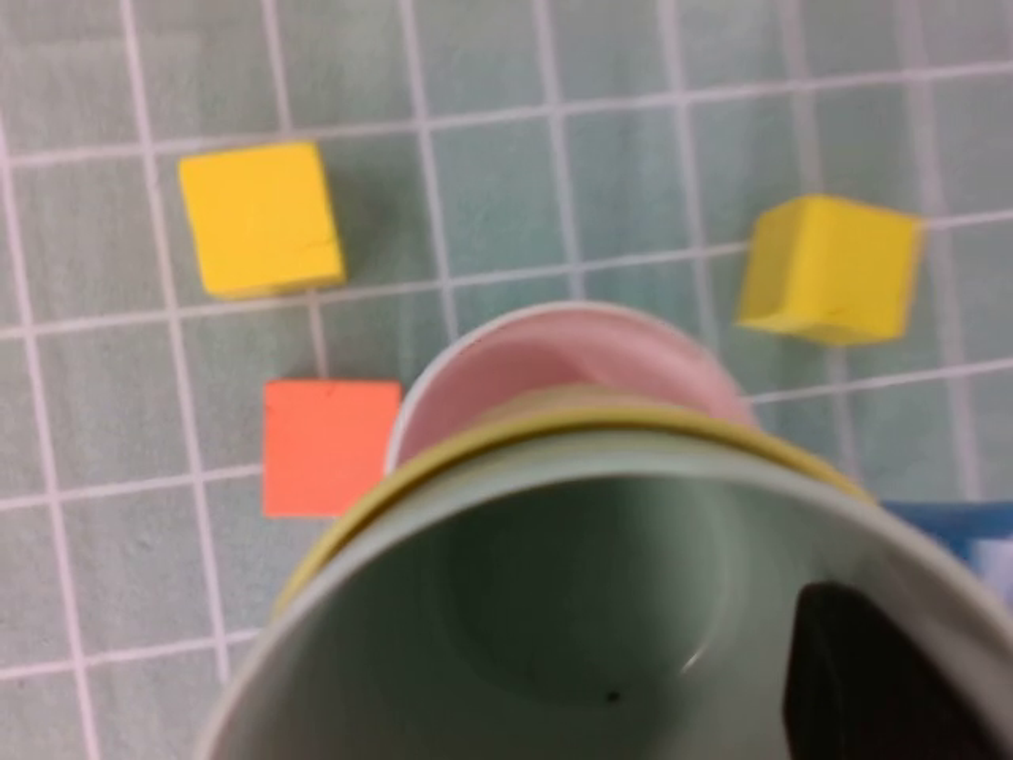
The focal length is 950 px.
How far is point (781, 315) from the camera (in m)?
0.282
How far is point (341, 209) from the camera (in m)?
0.289
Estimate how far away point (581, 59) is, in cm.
30.2
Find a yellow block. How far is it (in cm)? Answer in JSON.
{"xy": [258, 206], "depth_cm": 24.5}
